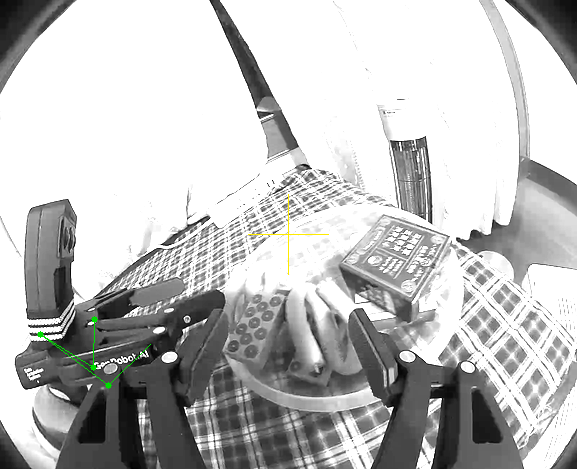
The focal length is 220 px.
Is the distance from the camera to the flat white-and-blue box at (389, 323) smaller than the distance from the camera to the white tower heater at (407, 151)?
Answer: yes
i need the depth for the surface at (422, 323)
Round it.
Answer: 0.15 m, roughly.
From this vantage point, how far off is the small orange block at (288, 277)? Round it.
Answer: Approximately 0.23 m.
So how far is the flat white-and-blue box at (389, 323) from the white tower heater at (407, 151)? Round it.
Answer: It's about 0.49 m.
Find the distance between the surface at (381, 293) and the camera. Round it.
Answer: Its depth is about 0.14 m.
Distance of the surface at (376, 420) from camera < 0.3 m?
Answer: yes
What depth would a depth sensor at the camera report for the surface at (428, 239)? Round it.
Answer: Looks like 0.14 m.
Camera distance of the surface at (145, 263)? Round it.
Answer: Maybe 0.52 m.
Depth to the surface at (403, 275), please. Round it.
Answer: The camera is 0.13 m from the surface at (403, 275).
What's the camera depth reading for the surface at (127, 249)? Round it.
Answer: The camera is 0.53 m from the surface at (127, 249).
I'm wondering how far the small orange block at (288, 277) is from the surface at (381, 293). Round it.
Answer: Roughly 0.11 m.
